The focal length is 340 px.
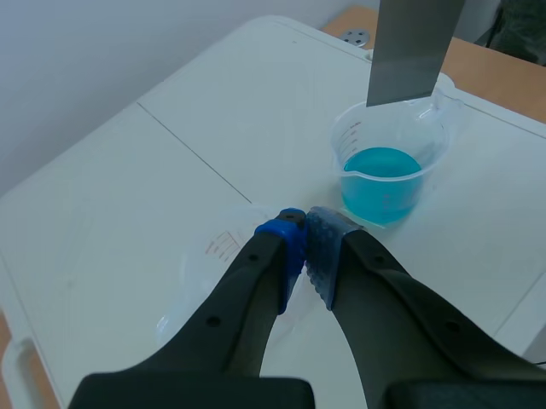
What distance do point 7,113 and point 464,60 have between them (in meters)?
0.897

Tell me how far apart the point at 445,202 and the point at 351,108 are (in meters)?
0.133

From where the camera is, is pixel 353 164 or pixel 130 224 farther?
pixel 130 224

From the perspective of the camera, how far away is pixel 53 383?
31.3cm

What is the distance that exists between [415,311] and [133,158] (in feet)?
1.484

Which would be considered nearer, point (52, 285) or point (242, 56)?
point (52, 285)

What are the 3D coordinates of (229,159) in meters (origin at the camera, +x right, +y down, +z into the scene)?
(-0.058, -0.064, 0.419)

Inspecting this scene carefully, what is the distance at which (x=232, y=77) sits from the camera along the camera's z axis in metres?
0.503

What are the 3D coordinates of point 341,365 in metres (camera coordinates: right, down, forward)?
(0.054, 0.127, 0.274)

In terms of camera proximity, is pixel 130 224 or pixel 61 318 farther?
pixel 130 224

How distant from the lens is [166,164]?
435 millimetres

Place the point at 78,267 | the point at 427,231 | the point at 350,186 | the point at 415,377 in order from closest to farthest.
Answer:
the point at 415,377
the point at 350,186
the point at 427,231
the point at 78,267

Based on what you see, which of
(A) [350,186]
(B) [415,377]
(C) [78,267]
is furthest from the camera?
(C) [78,267]

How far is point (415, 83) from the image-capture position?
0.712ft

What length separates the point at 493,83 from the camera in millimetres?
690

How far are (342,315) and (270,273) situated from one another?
32 mm

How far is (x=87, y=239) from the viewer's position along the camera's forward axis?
0.396 metres

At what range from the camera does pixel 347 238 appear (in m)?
0.102

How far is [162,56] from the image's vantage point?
0.640 metres

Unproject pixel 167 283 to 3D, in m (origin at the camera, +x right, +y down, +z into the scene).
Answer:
(-0.112, 0.075, 0.347)

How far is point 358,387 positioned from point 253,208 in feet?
0.656

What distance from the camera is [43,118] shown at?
57.2cm

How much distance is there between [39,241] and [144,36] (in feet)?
1.324
